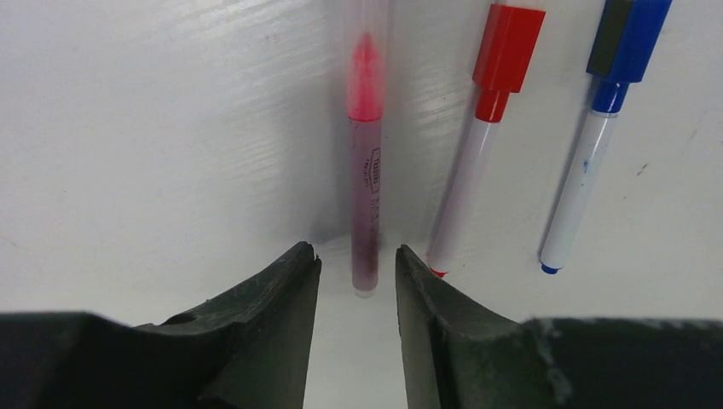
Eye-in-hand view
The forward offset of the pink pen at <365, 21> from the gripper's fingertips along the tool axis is 3.4 centimeters.
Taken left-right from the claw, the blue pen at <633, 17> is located 8.1 centimeters right.
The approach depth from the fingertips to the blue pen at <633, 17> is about 2.8 centimeters.
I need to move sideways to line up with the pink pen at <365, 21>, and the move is 0.4 centimeters right.
